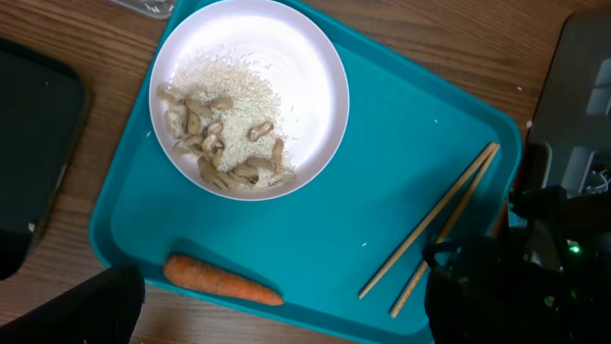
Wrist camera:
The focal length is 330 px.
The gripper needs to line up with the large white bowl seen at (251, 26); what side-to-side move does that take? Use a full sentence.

The horizontal offset in the image from the tool tip to the large white bowl seen at (251, 26) is 3.2 cm to the left.

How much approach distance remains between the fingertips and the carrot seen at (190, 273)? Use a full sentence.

To be level with the carrot seen at (190, 273), the gripper must still advance 15.8 cm.

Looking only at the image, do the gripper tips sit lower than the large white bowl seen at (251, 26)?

Yep.

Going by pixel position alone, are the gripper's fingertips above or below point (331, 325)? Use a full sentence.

The gripper's fingertips appear above point (331, 325) in the frame.

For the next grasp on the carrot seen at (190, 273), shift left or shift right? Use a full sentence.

Horizontally, the carrot seen at (190, 273) is offset from the gripper to the left.

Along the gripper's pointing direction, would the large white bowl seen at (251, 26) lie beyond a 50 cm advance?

Nope

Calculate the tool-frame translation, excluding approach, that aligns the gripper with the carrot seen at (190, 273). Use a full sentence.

Aligning the claw with the carrot seen at (190, 273) in the gripper frame takes 8.8 cm to the left and 15.5 cm down.

